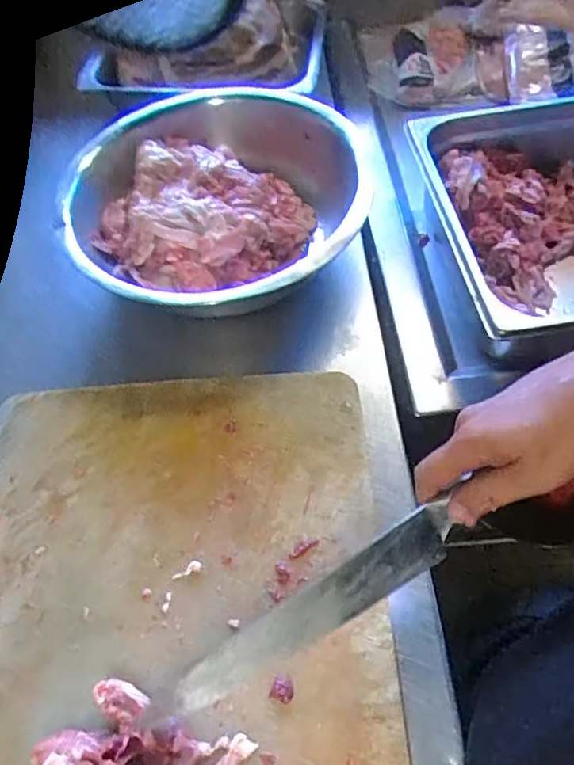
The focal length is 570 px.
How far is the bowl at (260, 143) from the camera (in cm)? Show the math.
Edge pixels: (59, 203), (371, 203)
True span ≈ 34.7 cm
Span in pixels = 371 - 59 = 312 px
Depth = focal length × true span / span in pixels = 570 × 34.7 / 312 = 63.4 cm
